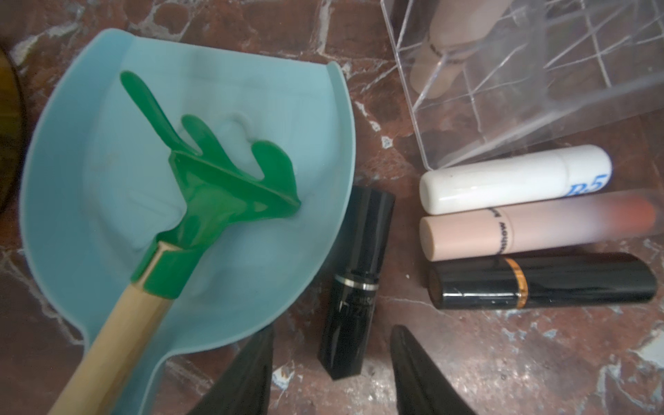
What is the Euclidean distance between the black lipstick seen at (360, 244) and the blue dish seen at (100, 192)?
138 mm
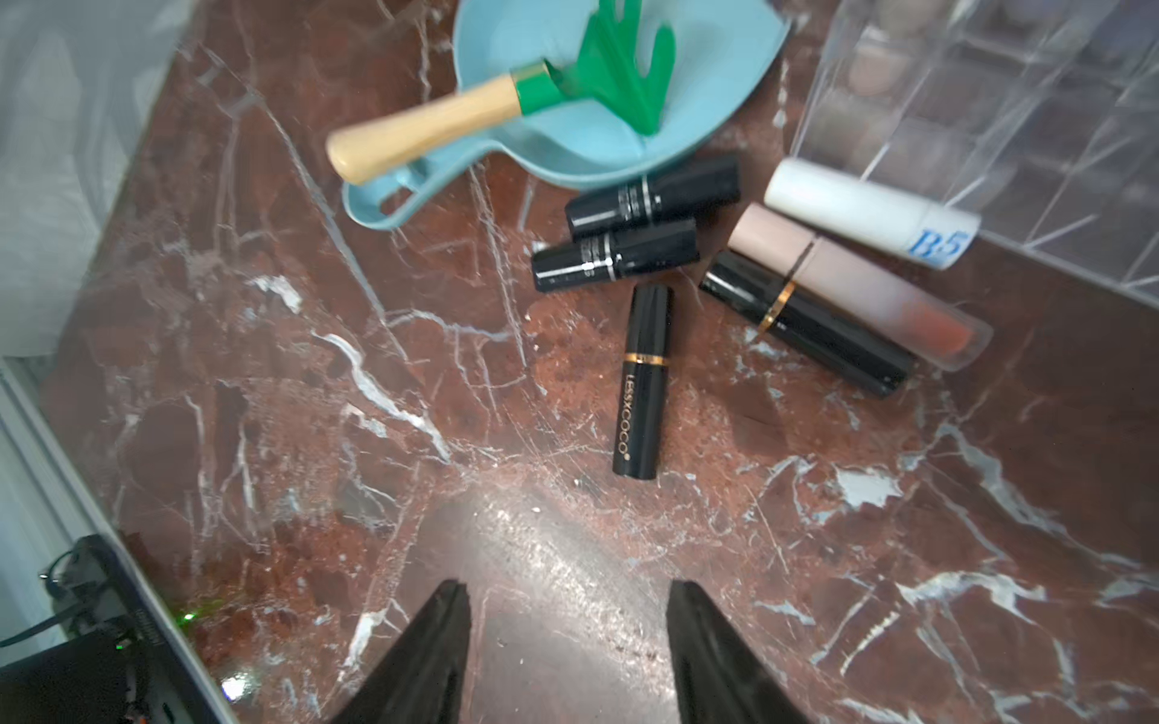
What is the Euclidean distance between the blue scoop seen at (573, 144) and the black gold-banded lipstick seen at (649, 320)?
96 mm
